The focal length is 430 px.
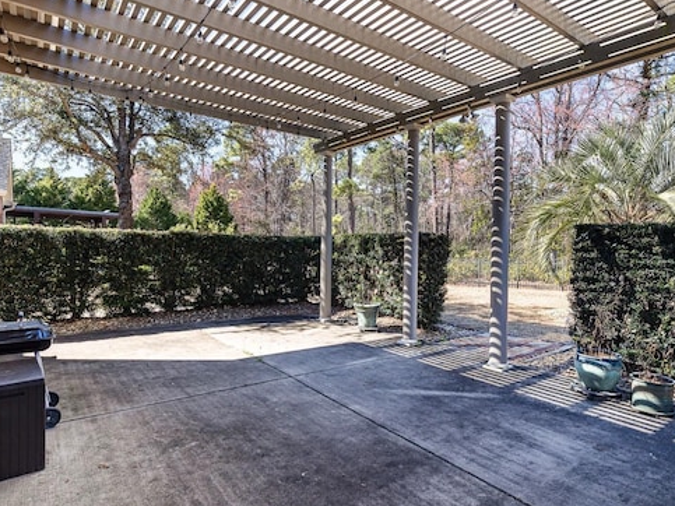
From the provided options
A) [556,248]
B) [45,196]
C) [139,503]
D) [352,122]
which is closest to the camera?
[139,503]

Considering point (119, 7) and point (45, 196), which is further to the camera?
point (45, 196)

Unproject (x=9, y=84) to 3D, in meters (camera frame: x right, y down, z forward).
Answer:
(-7.45, -3.85, 9.82)

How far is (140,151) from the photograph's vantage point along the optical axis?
12.0 meters

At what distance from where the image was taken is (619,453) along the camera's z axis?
3.02m

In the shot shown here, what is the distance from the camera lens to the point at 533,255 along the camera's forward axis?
5.81 metres

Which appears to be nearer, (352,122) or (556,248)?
(556,248)

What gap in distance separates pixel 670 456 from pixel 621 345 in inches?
66.8

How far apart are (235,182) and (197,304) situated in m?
12.5

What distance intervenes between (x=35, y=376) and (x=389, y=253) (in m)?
5.60

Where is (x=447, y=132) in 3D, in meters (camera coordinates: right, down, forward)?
(4.39, -4.81, 16.52)

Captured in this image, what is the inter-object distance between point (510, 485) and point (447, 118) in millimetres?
4651

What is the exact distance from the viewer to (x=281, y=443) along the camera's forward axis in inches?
128

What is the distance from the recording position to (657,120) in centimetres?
532

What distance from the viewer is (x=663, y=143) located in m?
5.05

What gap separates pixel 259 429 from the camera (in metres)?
3.49

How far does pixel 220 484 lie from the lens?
2722 mm

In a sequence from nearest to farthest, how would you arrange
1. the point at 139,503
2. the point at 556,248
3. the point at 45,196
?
1. the point at 139,503
2. the point at 556,248
3. the point at 45,196

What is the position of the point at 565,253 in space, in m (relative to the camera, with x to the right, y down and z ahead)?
(3.17, 0.00, 5.80)

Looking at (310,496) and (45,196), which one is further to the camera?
(45,196)

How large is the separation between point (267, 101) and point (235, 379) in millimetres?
3689

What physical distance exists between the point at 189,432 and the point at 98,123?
1031cm

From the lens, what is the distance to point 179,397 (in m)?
4.21
